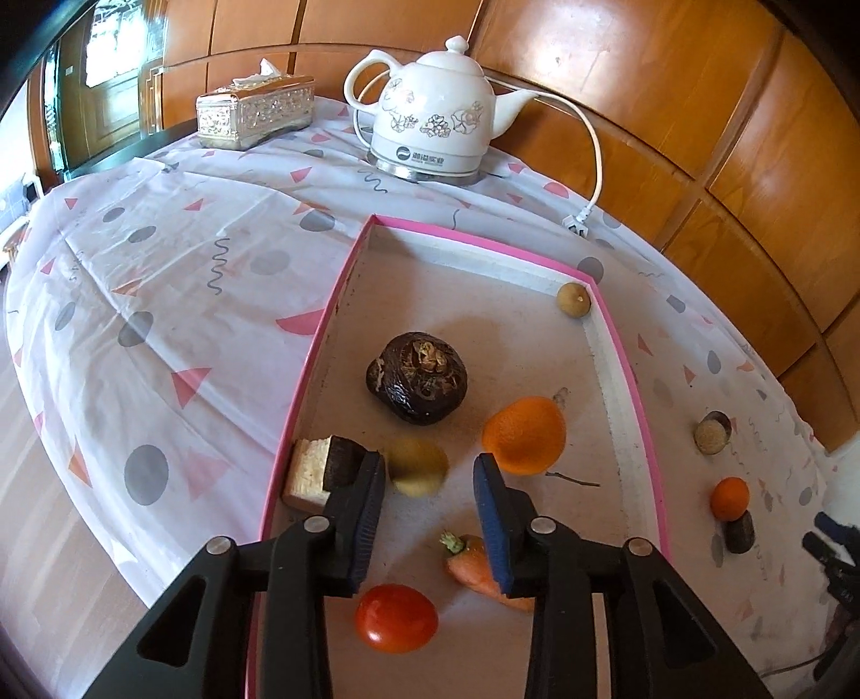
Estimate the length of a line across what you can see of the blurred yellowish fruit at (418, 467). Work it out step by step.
True span: about 2.5 cm
Edges: (409, 437), (426, 495)
Span in the image = sqrt((426 - 409)^2 + (495 - 437)^2) = 60 px
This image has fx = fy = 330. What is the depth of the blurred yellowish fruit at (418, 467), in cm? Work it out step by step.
Depth = focal length * true span / span in the image = 330 * 2.5 / 60 = 13.8 cm
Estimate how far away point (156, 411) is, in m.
0.130
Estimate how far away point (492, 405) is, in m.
0.181
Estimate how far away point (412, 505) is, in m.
0.140
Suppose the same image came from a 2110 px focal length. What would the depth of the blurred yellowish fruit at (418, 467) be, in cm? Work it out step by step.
Depth = focal length * true span / span in the image = 2110 * 2.5 / 60 = 87.9 cm
